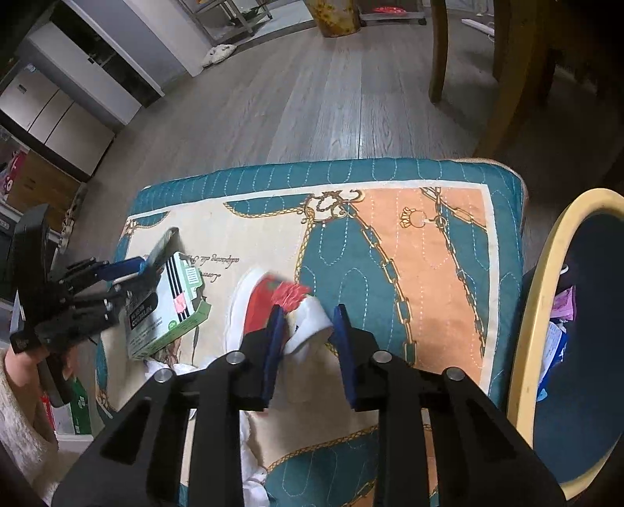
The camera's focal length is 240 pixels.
- camera to point (292,186) distance pls
[m] Roughly is fine.
- Approximately 0.21 metres.
- Distance of point (397,211) from the lens? [m] Roughly is fine.
- Approximately 0.17 metres.
- Are the camera and point (439,286) separated by more than 0.06 metres? Answer yes or no.
- Yes.
- how far away is point (202,291) from the camera in this shot
[m] Roughly is fine.
- Approximately 0.21 metres.
